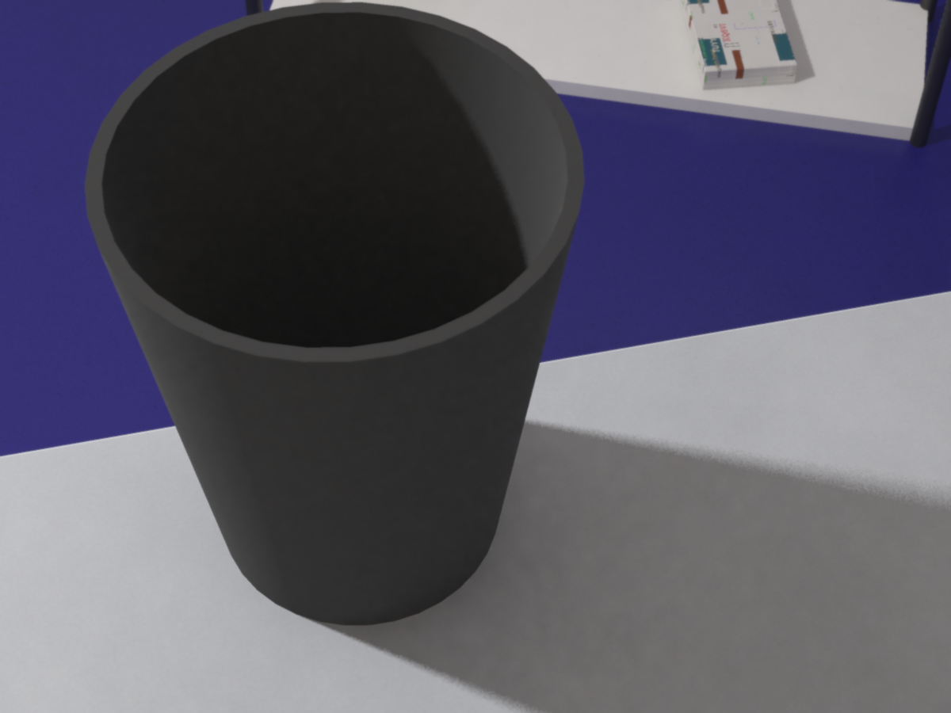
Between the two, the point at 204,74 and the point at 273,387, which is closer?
the point at 273,387

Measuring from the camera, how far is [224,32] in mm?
355

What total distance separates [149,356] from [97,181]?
0.033 meters

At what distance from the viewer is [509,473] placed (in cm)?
39.0

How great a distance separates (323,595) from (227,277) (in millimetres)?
70

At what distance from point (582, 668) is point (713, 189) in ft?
3.743

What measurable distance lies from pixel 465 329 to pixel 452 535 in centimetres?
7.9

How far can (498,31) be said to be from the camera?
1598 mm

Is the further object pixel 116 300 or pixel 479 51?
pixel 116 300

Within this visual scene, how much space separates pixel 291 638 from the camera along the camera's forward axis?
15.63 inches

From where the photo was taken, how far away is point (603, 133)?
1542 millimetres

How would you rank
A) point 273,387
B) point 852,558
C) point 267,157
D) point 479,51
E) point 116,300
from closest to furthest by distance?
point 273,387 → point 479,51 → point 267,157 → point 852,558 → point 116,300

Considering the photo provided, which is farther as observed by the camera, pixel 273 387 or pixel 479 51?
pixel 479 51

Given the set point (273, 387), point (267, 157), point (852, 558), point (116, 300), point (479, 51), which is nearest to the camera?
point (273, 387)

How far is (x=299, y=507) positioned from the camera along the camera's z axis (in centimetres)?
35.3

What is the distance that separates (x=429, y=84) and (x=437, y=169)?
0.068 ft

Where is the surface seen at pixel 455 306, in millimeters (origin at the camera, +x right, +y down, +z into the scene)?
(-4, -11, 403)

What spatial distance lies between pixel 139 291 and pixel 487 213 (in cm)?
8.9

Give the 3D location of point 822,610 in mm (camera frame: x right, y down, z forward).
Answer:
(75, 55, 402)

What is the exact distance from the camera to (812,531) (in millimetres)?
415

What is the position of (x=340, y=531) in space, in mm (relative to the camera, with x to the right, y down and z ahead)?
(-26, 34, 360)

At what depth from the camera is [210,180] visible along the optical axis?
0.372 metres

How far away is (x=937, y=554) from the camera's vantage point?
0.411 metres
